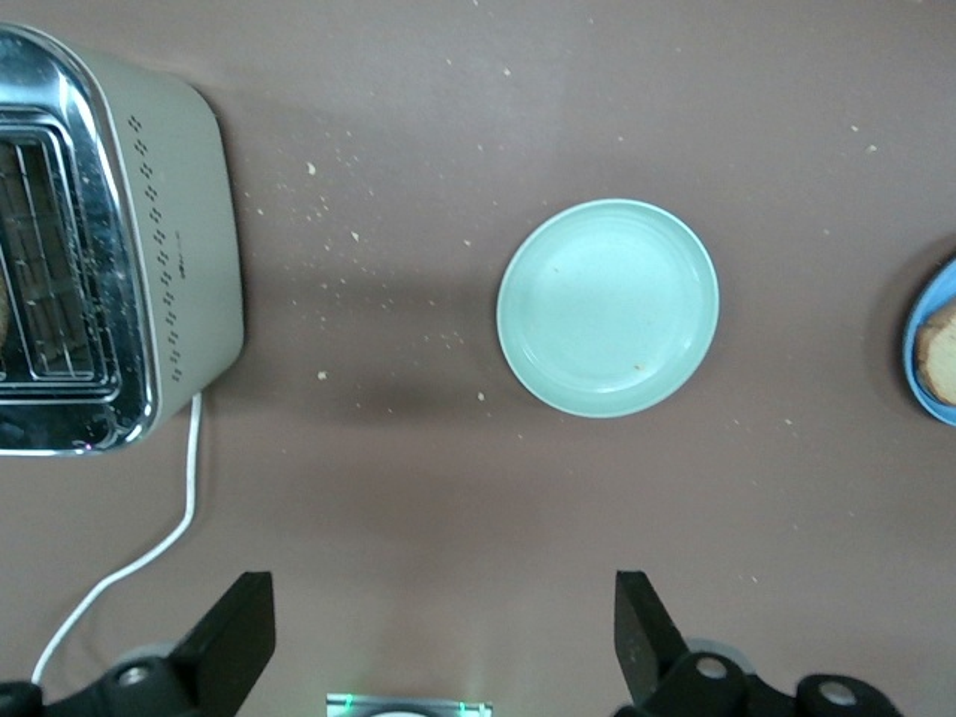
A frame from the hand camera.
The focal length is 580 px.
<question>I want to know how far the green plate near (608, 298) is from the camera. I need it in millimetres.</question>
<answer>531 millimetres</answer>
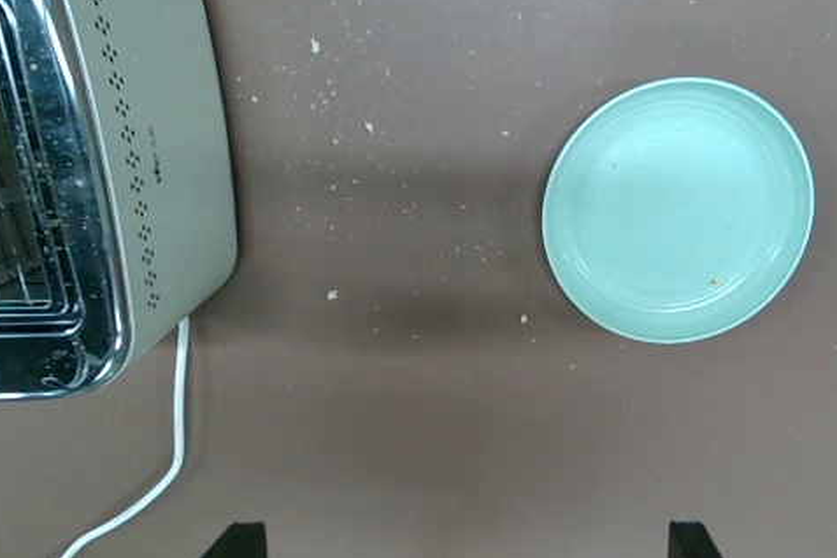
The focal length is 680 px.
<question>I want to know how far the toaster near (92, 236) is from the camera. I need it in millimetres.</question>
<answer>331 millimetres</answer>
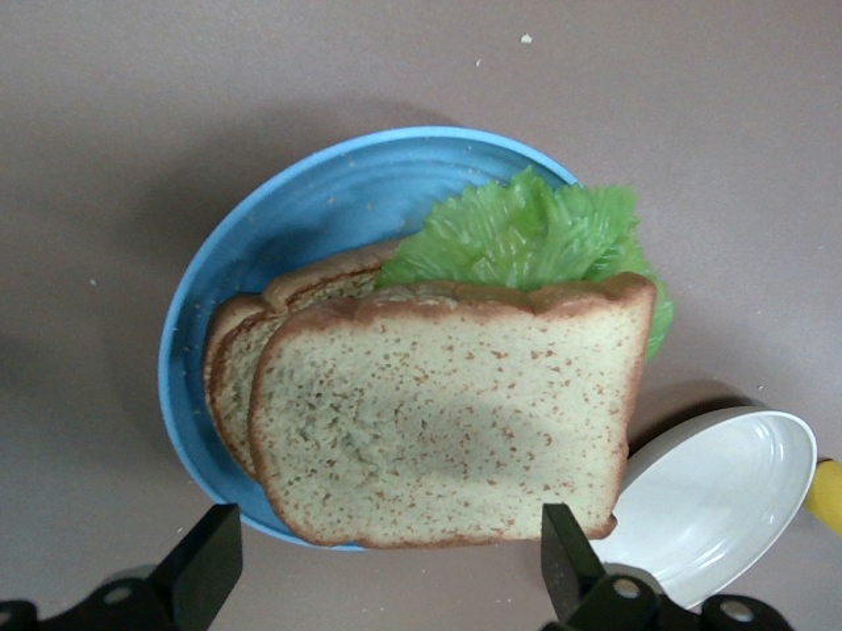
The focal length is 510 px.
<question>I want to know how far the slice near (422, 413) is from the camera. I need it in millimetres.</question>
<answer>162 millimetres</answer>
